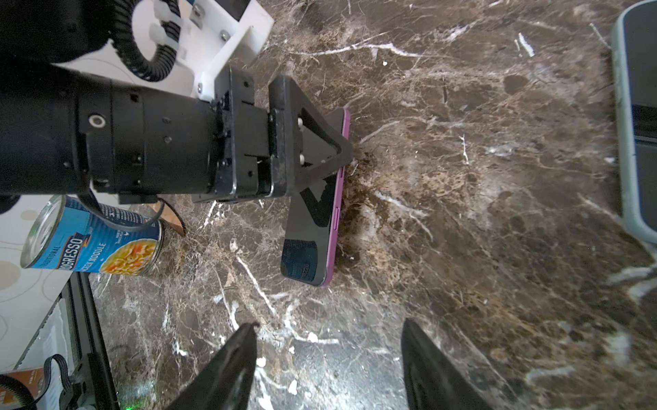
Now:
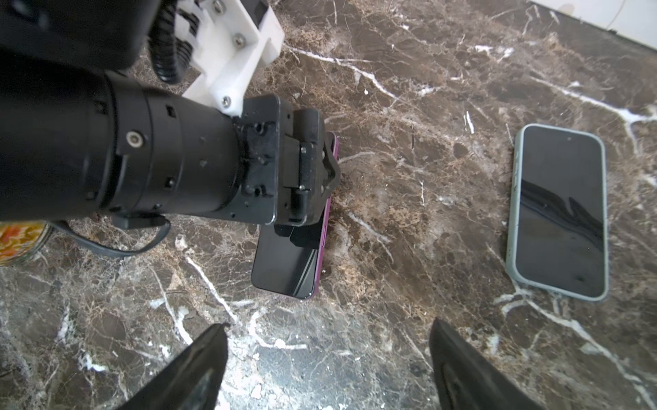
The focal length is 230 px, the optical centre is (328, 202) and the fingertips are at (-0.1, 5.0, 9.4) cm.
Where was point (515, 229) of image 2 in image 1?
[630, 162]
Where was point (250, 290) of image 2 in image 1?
[285, 283]
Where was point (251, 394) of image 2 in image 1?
[288, 389]
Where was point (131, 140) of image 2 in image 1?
[94, 122]
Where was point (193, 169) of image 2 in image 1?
[158, 145]
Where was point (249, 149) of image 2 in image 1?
[223, 126]
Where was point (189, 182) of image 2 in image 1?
[158, 158]
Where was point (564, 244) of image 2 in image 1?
out of view
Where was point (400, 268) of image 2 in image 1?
[443, 245]
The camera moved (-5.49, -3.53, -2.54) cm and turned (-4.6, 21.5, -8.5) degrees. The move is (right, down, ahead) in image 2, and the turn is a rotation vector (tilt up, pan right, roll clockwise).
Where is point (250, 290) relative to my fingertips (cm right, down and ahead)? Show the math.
Same point in image 1: (285, 283)
Lens distortion: small
With the camera's turn undone = (285, 283) rotated by (4.6, -21.5, 8.5) degrees = (174, 259)
Disparity in x = 174 - 250 = -76 px
Pixels from centre = 174 - 328 = -154 px
Depth = (focal length * move right - pixels from centre * move ahead) / disparity = (230 * (-5.49) - (-154) * (-2.54)) / (-76) = (-1262.7 - 391.16) / (-76) = -1653.86 / (-76) = 21.8 cm
Right of the camera: about -7.4 cm
Down from the camera: about 7.8 cm
Offset = (right, down, depth) - fingertips = (-7.4, 7.8, 21.8) - (-0.1, 5.0, 9.4) = (-7.3, 2.8, 12.4) cm
Would the fingertips close on that exact spot? no
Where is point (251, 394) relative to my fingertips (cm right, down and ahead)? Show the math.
Same point in image 1: (288, 389)
Lens distortion: small
With the camera's turn undone = (288, 389) rotated by (4.6, -21.5, 8.5) degrees = (163, 373)
Disparity in x = 163 - 251 = -88 px
Pixels from centre = 163 - 328 = -165 px
Depth = (focal length * move right - pixels from centre * move ahead) / disparity = (230 * (-5.49) - (-165) * (-2.54)) / (-88) = (-1262.7 - 419.1) / (-88) = -1681.8 / (-88) = 19.1 cm
Right of the camera: about -6.5 cm
Down from the camera: about 15.0 cm
Offset = (right, down, depth) - fingertips = (-6.5, 15.0, 19.1) - (-0.1, 5.0, 9.4) = (-6.4, 10.0, 9.7) cm
Would the fingertips close on that exact spot? no
